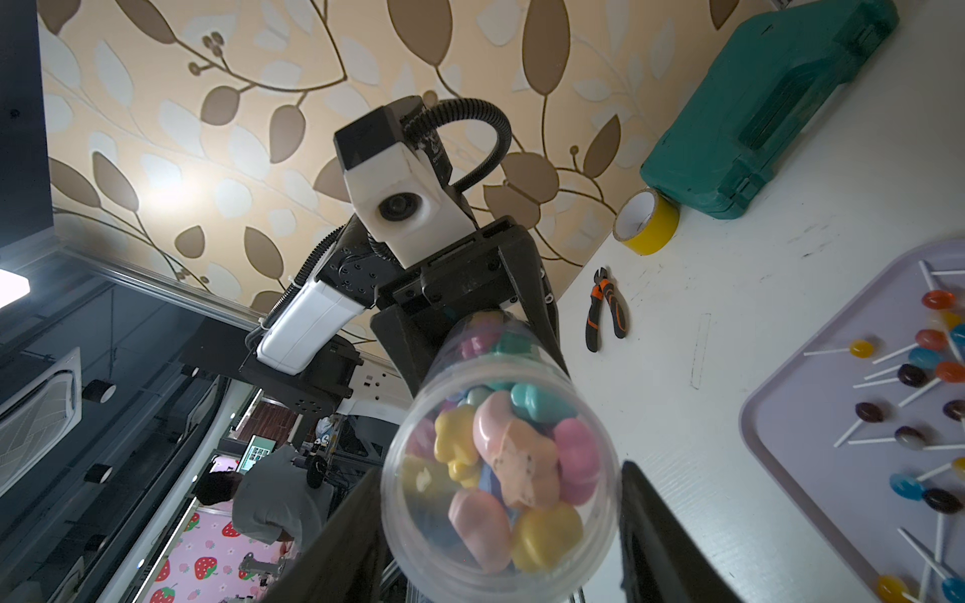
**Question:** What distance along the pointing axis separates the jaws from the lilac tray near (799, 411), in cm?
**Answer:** Approximately 16.6 cm.

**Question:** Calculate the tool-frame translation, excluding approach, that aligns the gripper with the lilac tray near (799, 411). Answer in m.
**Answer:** It's 0.273 m right and 0.133 m down.

